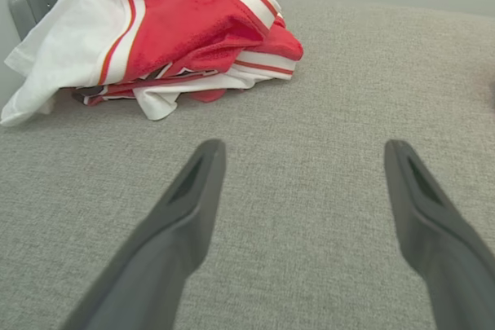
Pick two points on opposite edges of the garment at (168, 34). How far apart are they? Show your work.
Actual span ≈ 19.6 cm
Endpoints: (24, 40), (286, 30)
Apparent span = √((286 − 24)² + (40 − 30)²) = 262 px
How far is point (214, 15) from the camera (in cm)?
26.0
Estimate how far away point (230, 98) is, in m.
0.29
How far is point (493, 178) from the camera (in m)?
0.25
